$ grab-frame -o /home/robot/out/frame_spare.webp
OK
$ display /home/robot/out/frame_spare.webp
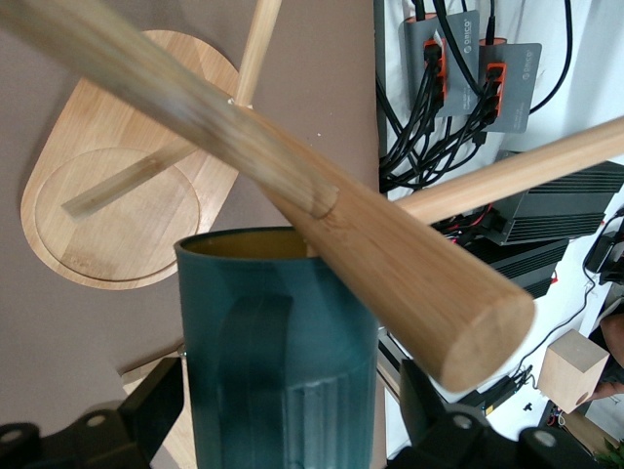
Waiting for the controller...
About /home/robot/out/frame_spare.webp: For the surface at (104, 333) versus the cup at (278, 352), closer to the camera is the cup at (278, 352).
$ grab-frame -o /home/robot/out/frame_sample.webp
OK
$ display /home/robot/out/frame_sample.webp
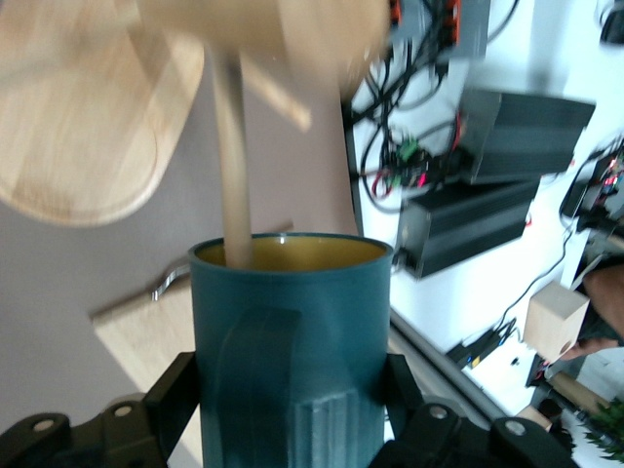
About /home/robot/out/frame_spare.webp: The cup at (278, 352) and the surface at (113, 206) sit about 25.1 cm from each other.
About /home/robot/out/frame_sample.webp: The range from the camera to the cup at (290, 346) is 10.6 cm.
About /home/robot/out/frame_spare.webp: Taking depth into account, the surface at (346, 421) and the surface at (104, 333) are 31.9 cm apart.
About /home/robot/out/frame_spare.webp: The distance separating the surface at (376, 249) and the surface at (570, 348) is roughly 111.4 cm.
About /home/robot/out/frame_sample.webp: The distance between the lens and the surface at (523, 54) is 53.9 cm.
